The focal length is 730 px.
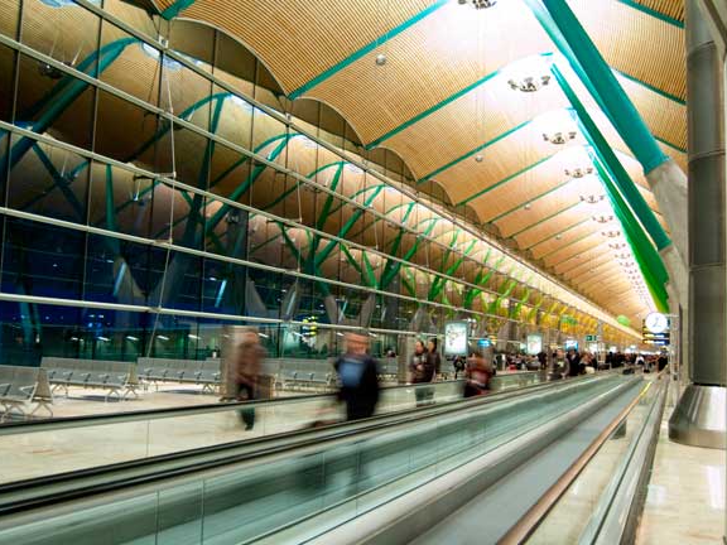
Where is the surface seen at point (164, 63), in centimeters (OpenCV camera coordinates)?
(-515, -541, 1893)

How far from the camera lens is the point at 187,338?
779 inches

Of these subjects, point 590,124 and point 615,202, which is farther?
point 615,202

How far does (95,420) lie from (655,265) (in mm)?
45387

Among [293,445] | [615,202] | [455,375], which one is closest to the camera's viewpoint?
[293,445]

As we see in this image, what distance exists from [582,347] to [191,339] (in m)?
53.3

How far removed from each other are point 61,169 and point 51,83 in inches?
72.0

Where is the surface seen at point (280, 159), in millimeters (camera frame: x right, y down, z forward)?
(-2686, -3669, 23745)

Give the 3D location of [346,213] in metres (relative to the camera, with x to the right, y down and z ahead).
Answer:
(-0.64, -2.21, 27.50)

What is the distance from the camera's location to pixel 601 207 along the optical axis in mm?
58971

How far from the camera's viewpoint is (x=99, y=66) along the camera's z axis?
16880mm

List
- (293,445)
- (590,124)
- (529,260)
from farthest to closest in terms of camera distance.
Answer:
(529,260) > (590,124) > (293,445)

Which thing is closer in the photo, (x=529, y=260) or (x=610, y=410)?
(x=610, y=410)

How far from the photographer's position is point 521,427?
575 inches

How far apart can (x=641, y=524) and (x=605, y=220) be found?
57.1 metres

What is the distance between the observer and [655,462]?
11054 mm

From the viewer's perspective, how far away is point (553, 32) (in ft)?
79.1

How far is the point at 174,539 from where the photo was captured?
4.45m

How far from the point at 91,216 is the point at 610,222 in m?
55.8

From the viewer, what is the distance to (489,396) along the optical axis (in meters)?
12.8

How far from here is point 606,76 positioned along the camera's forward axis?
1998 cm

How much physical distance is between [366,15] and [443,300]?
16.7 metres

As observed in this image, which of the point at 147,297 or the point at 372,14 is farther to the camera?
the point at 372,14
